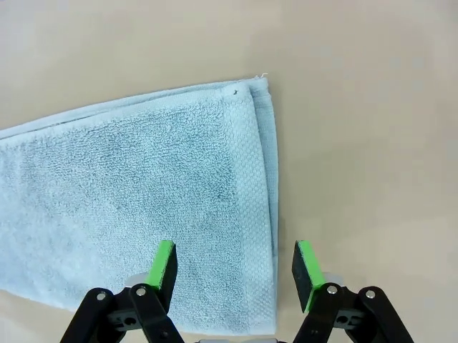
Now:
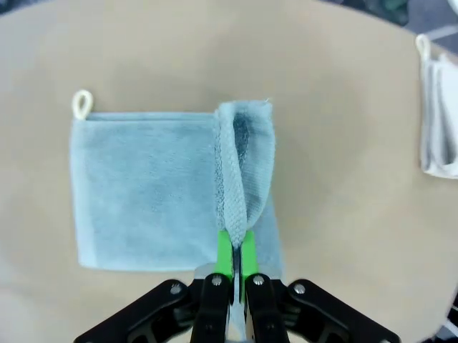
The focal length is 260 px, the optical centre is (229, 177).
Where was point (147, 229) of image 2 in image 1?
[82, 274]
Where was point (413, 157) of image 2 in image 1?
out of view
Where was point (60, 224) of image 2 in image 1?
[11, 257]
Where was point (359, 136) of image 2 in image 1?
[409, 120]
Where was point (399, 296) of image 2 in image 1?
out of view
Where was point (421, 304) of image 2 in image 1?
out of view
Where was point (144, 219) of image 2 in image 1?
[77, 262]
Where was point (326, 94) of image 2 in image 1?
[338, 46]
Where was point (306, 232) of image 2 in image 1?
hidden
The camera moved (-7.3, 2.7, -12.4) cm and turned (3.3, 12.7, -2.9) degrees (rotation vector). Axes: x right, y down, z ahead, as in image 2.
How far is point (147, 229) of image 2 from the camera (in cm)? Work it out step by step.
Same point in image 1: (82, 274)
Lens distortion: too large to triangulate
Depth by eye ≈ 27.0 cm
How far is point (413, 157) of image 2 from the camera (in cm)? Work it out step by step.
Same point in image 1: out of view, so can't triangulate
Depth by eye ≈ 29.8 cm
